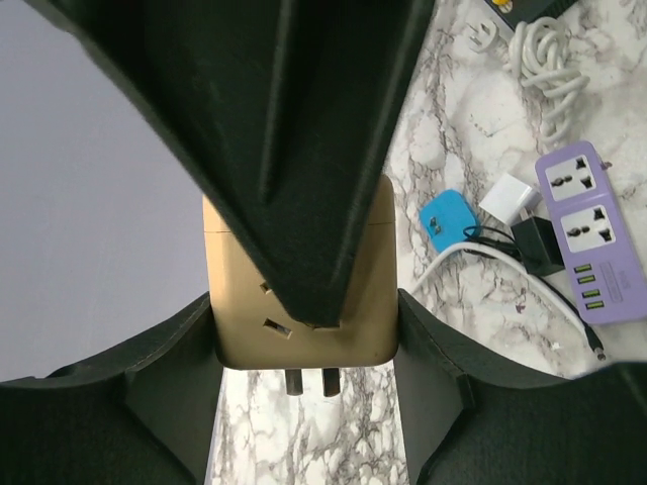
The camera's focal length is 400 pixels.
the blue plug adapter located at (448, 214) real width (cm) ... 5
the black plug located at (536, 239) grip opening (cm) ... 3
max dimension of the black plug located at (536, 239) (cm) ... 5
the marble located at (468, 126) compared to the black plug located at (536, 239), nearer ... black plug
